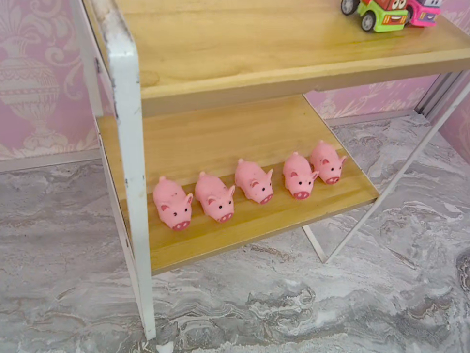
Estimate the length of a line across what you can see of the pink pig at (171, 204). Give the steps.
Physical span ≈ 3.4 cm
Edge pixels: (161, 220), (182, 188)
Apparent span = √((182 - 161)² + (220 - 188)²) = 38 px
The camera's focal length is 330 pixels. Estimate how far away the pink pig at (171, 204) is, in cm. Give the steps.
Depth = focal length × physical span / apparent span = 330 × 3.4 / 38 = 29.5 cm
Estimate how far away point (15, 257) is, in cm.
43.6
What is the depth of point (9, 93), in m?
0.463
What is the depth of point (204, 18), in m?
0.205
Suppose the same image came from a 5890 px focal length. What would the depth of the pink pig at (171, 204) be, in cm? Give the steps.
Depth = focal length × physical span / apparent span = 5890 × 3.4 / 38 = 527.0 cm
